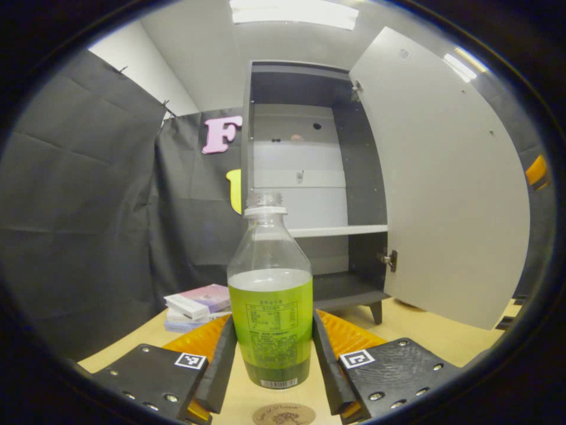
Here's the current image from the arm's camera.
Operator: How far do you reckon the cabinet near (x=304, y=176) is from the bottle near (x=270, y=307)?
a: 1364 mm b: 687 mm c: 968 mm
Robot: b
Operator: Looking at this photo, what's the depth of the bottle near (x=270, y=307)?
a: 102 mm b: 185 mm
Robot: a
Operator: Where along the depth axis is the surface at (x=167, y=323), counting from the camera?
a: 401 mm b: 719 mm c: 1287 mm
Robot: a
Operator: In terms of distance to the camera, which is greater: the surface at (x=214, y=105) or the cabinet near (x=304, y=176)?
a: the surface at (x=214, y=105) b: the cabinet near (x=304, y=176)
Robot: a
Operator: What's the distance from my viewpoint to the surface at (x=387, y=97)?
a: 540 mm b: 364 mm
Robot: b
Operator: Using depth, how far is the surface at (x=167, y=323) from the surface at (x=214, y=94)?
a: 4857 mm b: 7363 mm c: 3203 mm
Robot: c
